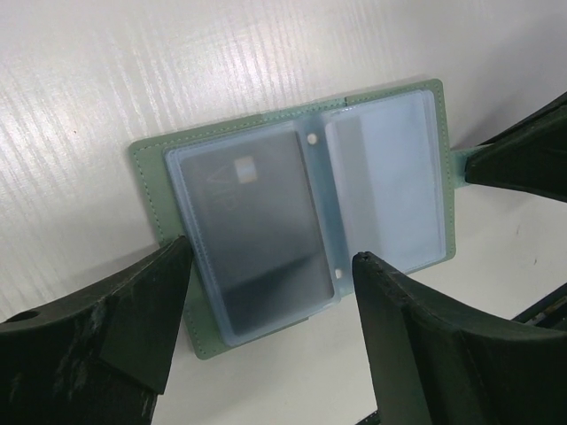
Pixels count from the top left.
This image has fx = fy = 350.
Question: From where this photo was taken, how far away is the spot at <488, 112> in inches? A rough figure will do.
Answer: 8 inches

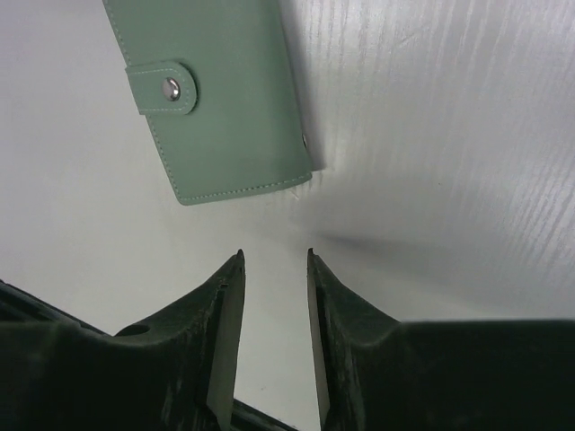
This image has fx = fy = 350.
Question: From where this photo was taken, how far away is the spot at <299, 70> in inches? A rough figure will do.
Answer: 6 inches

